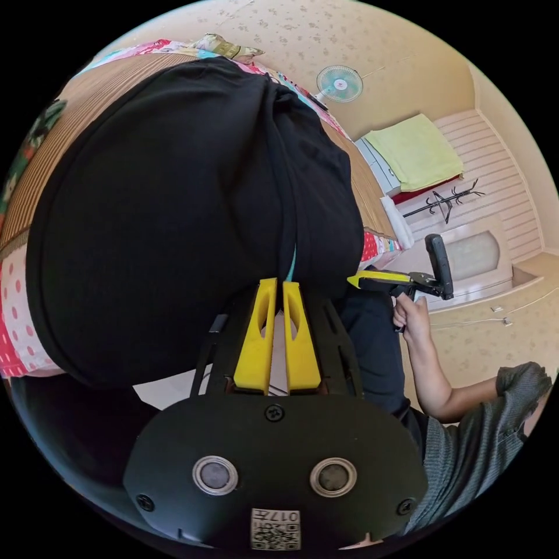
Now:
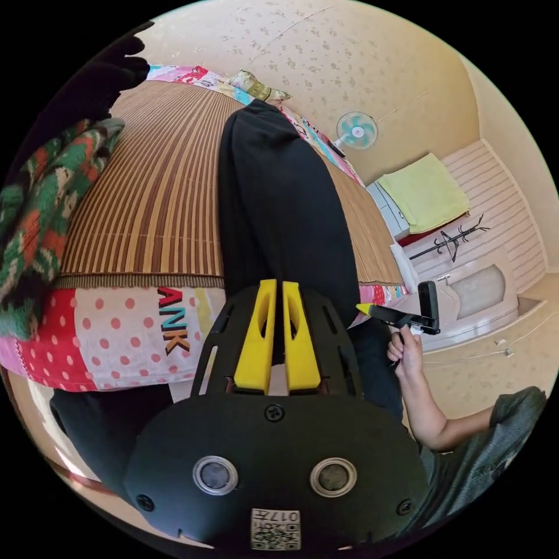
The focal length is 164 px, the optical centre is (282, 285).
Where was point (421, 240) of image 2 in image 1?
[413, 199]
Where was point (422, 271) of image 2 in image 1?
[415, 230]
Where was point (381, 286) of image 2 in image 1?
[373, 235]
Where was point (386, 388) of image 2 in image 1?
[385, 353]
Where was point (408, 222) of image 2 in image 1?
[399, 179]
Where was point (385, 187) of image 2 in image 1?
[373, 143]
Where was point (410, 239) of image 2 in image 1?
[401, 196]
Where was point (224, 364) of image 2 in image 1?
on the gripper
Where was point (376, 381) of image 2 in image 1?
[373, 345]
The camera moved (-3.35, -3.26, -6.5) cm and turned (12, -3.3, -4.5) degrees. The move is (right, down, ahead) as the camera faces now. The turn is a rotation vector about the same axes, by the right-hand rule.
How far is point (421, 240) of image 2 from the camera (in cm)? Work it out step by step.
Match in image 1: (413, 199)
Lens distortion: too large to triangulate
Depth ≈ 163.5 cm
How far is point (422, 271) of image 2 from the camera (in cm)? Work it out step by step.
Match in image 1: (415, 230)
Lens distortion: too large to triangulate
Depth ≈ 169.9 cm
